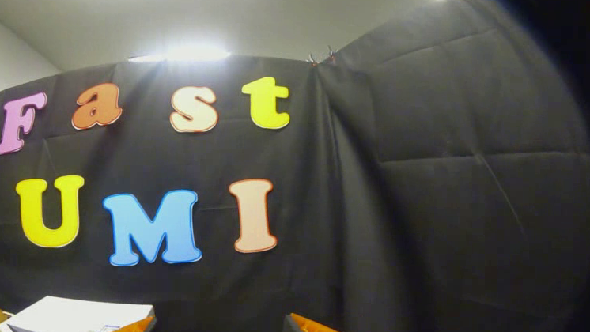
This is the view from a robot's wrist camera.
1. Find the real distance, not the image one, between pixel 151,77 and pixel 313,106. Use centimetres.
Close to 70.5 centimetres.
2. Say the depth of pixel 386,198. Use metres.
0.815 metres from the camera.
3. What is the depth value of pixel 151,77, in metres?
It's about 0.885 metres away.
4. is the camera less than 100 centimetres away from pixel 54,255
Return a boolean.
true
